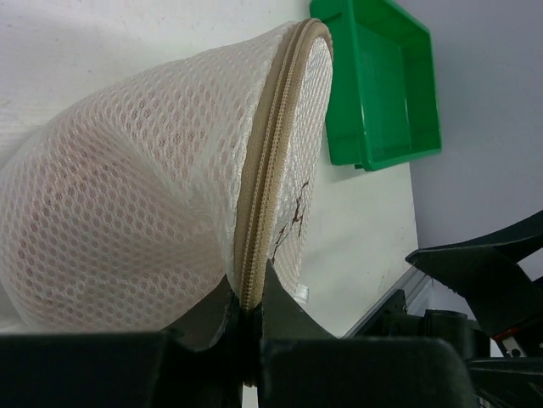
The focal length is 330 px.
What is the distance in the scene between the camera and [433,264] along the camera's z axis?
0.254 m

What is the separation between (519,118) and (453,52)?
18.3cm

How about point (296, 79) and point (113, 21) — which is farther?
point (113, 21)

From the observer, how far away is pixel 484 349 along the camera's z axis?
1.427 ft

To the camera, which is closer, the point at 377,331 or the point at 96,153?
the point at 96,153

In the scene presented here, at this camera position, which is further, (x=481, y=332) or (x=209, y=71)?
(x=481, y=332)

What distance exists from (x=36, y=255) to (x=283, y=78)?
0.429ft

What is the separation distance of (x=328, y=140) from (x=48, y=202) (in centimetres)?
36.4

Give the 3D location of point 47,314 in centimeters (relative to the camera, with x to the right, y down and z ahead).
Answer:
(-10.4, 4.8, 14.8)

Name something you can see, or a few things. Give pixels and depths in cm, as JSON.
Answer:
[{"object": "white table", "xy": [365, 221], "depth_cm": 52.8}, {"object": "green rectangular plastic tray", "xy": [382, 84], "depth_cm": 60.3}]

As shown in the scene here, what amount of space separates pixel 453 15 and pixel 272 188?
0.758 m

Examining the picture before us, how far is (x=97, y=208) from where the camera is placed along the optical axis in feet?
0.459

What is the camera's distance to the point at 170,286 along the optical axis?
0.143 metres

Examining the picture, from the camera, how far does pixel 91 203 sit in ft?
0.459

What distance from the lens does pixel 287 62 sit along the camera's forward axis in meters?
0.101

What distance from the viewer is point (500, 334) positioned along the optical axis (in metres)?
0.245

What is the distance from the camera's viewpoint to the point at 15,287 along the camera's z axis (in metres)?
0.145

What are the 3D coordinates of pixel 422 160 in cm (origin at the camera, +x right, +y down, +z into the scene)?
(32.5, -10.4, 73.4)
